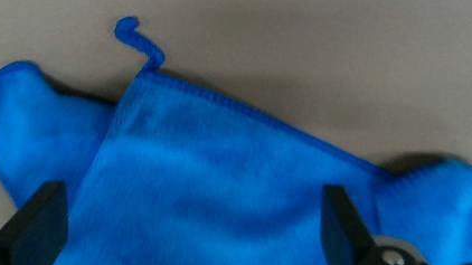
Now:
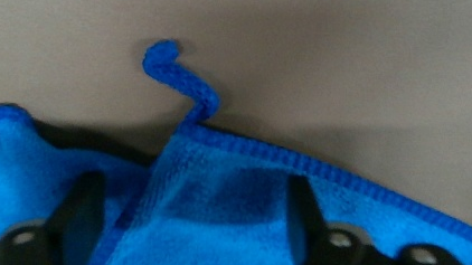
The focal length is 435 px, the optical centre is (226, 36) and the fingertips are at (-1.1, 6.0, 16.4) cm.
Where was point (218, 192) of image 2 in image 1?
[163, 117]
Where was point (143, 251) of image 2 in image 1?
[114, 164]
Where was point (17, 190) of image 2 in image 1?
[30, 117]
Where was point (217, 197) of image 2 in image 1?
[162, 121]
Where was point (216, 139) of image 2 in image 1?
[160, 78]
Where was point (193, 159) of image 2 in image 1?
[146, 91]
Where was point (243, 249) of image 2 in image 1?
[181, 162]
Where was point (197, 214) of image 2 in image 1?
[149, 134]
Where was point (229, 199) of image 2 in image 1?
[171, 123]
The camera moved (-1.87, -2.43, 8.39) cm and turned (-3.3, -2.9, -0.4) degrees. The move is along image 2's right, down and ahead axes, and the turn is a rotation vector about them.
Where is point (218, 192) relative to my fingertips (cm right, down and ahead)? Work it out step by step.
In image 1: (163, 117)
Lens distortion: small
Corrected for the turn = (163, 117) rotated by (3.3, 2.9, 0.4) degrees = (185, 91)
Shift in y = 91 - 192 = -101 px
Pixels from centre = 91 - 36 = 55 px
Depth = (focal length * move down - pixels from centre * move ahead) / shift = (435 * (-2.43) - 55 * 8.39) / (-101) = (-1057.05 - 461.45) / (-101) = -1518.5 / (-101) = 15.0 cm
Right of the camera = (x - centre x) * depth / focal length = (218 - 226) * 15.0 / 435 = -0.3 cm
Down from the camera = (y - centre y) * depth / focal length = (192 - 36) * 15.0 / 435 = 5.4 cm
From the fingertips = (right, down, depth) - fingertips = (-0.3, 5.4, 15.0) - (-1.1, 6.0, 16.4) = (0.8, -0.6, -1.4) cm
Between the fingers? yes
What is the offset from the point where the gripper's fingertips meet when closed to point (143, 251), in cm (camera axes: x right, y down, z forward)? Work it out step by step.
In image 1: (114, 164)
Lens distortion: small
Corrected for the turn = (114, 164) rotated by (3.3, 2.9, 0.4) degrees = (138, 135)
Shift in y = 135 - 251 = -116 px
Pixels from centre = 135 - 36 = 99 px
Depth = (focal length * move down - pixels from centre * move ahead) / shift = (435 * (-2.43) - 99 * 8.39) / (-116) = (-1057.05 - 830.61) / (-116) = -1887.66 / (-116) = 16.3 cm
Right of the camera = (x - centre x) * depth / focal length = (143 - 226) * 16.3 / 435 = -3.1 cm
Down from the camera = (y - centre y) * depth / focal length = (251 - 36) * 16.3 / 435 = 8.1 cm
From the fingertips = (right, down, depth) - fingertips = (-3.1, 8.1, 16.3) - (-1.1, 6.0, 16.4) = (-2.0, 2.1, -0.1) cm
Between the fingers? no
